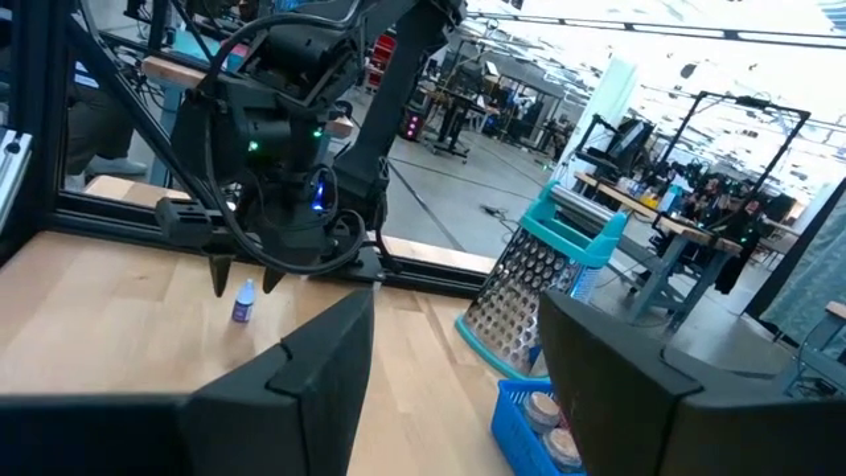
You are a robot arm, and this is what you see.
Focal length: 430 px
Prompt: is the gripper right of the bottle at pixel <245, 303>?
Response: yes

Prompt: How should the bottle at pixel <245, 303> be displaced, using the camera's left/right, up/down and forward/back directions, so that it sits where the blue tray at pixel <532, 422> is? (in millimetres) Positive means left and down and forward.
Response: -297, +110, -41

